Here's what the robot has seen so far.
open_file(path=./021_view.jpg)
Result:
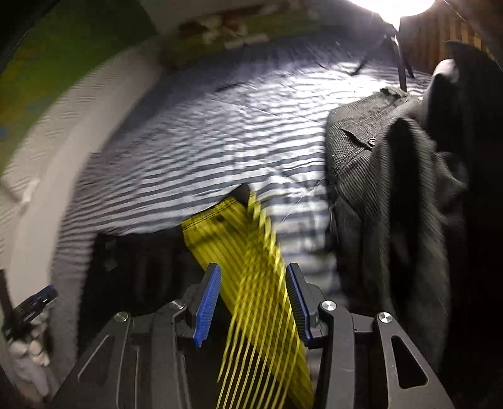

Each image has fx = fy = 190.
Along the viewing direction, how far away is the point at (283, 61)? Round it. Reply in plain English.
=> Maybe 50 centimeters.
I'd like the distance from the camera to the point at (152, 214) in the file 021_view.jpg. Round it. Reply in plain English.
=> 36 centimeters.
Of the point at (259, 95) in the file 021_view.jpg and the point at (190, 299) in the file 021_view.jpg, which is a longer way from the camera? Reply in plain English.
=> The point at (259, 95) in the file 021_view.jpg sits farther back.
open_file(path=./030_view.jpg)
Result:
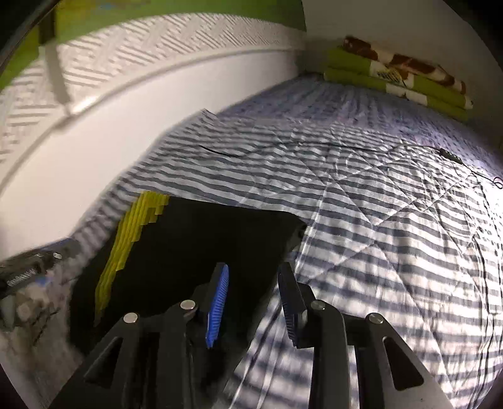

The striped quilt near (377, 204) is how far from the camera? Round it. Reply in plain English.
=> 22 centimeters from the camera.
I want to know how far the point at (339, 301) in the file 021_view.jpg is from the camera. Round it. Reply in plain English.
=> Estimated at 18 centimeters.
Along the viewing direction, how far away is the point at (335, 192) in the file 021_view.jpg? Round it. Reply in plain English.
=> Around 22 centimeters.
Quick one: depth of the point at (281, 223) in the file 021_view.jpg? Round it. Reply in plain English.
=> I'd estimate 25 centimeters.
